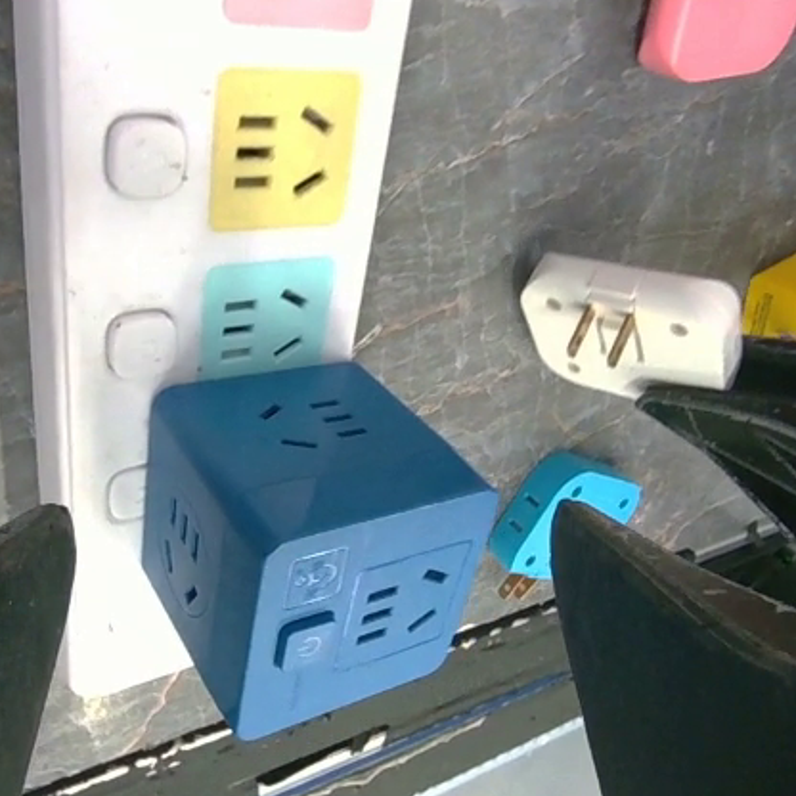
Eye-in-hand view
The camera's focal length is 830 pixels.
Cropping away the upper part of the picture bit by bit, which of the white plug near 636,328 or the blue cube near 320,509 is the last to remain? the blue cube
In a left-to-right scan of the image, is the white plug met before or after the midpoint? after
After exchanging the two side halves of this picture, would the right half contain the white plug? no
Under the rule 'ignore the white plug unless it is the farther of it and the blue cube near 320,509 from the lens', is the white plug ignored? no
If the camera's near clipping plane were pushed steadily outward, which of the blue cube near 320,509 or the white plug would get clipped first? the blue cube
